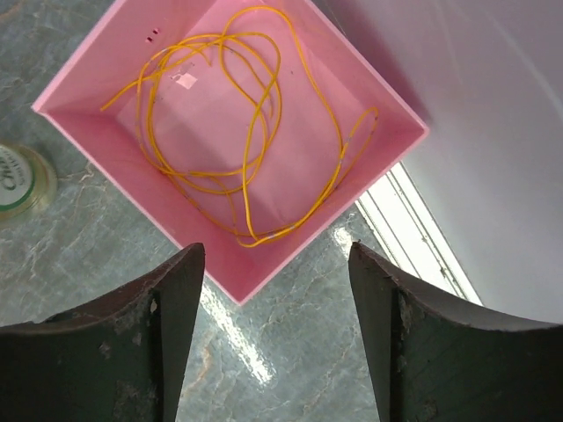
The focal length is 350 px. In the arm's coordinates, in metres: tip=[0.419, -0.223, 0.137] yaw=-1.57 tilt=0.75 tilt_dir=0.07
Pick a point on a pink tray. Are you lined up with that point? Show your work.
Pink tray: pixel (202, 116)
Going straight down, the gripper lands at: (286, 214)
Offset right in the image ≈ -0.063 m
Offset up in the image ≈ 0.075 m
Image right, in the arm's axes = (cos(yaw), sin(yaw)) = (cos(-1.57), sin(-1.57)) = (0.001, -1.000)
Image up, in the arm's axes = (-sin(yaw), cos(yaw)) = (1.000, 0.001)
Move = offset right · image right + offset up · image up = -0.063 · (0.001, -1.000) + 0.075 · (1.000, 0.001) = (0.075, 0.063) m
New position = tip + move = (0.419, -0.223) + (0.075, 0.063) = (0.494, -0.160) m
Distance to move = √(0.075² + 0.063²) = 0.098 m
Lined up (within 0.02 m)? 0.098 ≥ 0.02, so no
